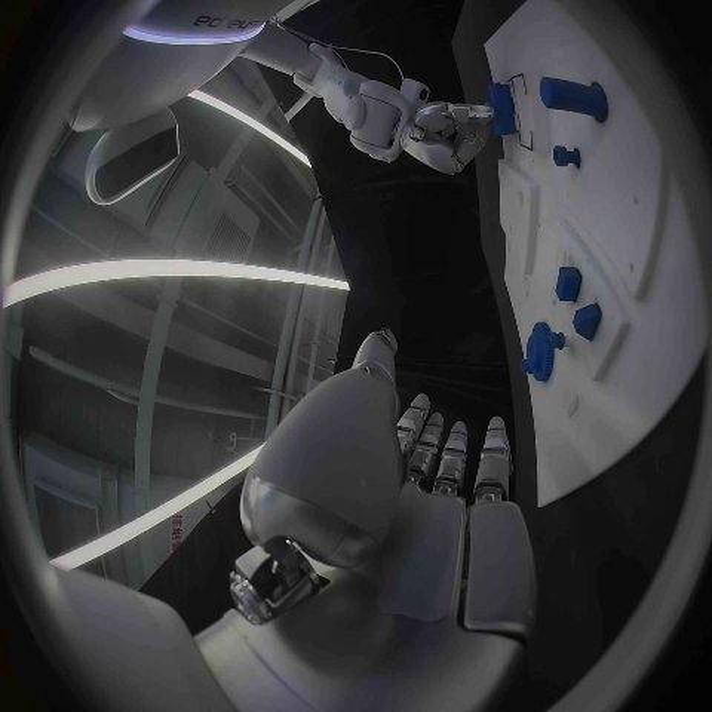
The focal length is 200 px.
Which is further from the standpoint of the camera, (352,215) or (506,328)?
(352,215)

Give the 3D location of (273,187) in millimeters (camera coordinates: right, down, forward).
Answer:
(-1188, -1908, 2285)

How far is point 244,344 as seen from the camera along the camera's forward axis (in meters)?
2.18

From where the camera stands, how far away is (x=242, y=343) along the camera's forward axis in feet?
7.11

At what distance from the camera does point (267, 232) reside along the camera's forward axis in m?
2.35

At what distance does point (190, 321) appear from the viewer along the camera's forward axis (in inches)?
66.16

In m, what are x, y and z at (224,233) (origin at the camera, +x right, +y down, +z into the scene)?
(-1.596, -1.184, 1.909)

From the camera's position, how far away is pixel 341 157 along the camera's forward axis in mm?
1173

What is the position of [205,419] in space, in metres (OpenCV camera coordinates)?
(-1.896, 0.613, 2.016)

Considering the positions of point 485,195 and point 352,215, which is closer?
point 485,195

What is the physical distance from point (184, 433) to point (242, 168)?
108.70 inches

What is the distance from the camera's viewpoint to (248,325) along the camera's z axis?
86.79 inches

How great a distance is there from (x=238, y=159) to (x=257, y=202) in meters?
0.57

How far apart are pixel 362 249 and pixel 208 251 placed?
5.800 feet

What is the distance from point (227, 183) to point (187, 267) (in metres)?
1.49

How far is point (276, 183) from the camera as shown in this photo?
2305mm

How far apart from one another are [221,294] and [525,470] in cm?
256.8

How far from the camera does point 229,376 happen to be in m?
2.11

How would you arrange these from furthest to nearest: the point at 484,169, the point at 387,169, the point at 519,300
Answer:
the point at 387,169, the point at 484,169, the point at 519,300

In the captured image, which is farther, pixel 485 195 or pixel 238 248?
pixel 238 248

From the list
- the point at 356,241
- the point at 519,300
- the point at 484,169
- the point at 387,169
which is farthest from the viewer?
the point at 356,241

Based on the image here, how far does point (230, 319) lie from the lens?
2.03m

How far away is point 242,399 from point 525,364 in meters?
2.70
